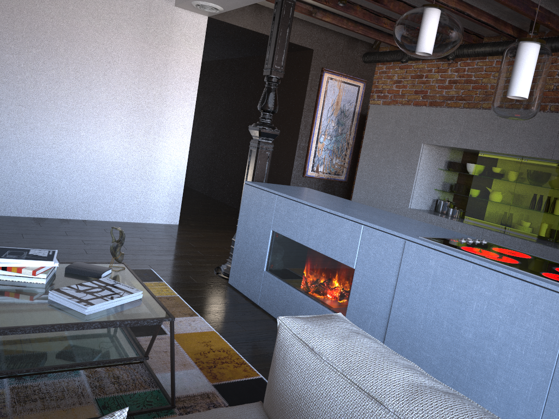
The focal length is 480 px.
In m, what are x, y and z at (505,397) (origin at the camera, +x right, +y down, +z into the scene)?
(0.88, 0.72, 1.89)

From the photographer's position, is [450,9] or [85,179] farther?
[85,179]

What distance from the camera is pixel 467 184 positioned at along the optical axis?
5.54m

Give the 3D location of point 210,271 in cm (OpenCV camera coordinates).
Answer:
(-59, 50, 411)

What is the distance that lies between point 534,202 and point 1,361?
4399mm

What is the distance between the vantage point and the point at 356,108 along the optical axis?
22.3ft

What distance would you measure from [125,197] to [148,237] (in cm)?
73

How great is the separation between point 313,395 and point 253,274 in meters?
2.29

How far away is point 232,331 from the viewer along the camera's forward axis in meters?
2.96

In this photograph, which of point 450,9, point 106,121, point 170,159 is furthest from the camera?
point 170,159

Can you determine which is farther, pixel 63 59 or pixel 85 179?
pixel 85 179

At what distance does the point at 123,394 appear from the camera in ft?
6.82

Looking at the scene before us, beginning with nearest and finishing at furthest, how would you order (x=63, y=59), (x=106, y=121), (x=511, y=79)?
(x=511, y=79), (x=63, y=59), (x=106, y=121)

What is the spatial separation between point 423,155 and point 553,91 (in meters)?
1.37

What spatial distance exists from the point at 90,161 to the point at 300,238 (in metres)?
3.04

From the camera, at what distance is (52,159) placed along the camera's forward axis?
4924 mm

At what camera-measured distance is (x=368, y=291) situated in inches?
100

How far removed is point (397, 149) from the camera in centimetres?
552

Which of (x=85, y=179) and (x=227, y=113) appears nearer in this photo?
(x=85, y=179)

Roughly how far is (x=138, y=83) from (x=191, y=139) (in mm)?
4277

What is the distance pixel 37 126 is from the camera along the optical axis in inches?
188

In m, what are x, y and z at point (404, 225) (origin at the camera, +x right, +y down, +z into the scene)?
(0.70, 0.07, 2.71)

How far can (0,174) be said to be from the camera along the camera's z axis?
471 centimetres
